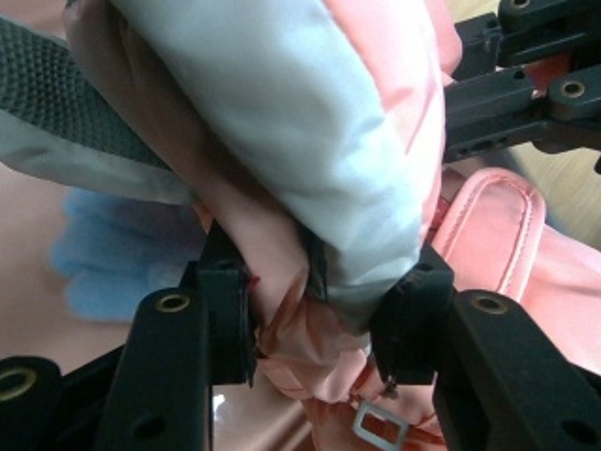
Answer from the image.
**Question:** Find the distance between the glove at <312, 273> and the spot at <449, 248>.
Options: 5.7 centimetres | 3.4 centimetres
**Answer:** 3.4 centimetres

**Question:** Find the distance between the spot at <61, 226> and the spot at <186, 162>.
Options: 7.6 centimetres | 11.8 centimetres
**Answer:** 11.8 centimetres

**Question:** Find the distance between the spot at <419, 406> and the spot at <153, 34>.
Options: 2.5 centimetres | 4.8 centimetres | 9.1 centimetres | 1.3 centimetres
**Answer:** 9.1 centimetres

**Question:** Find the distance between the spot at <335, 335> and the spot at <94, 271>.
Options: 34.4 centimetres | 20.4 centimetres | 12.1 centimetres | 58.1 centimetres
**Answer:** 12.1 centimetres

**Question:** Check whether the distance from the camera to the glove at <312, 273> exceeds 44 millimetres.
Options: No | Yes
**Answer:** Yes

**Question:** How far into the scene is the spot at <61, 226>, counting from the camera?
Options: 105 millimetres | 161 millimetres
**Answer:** 161 millimetres

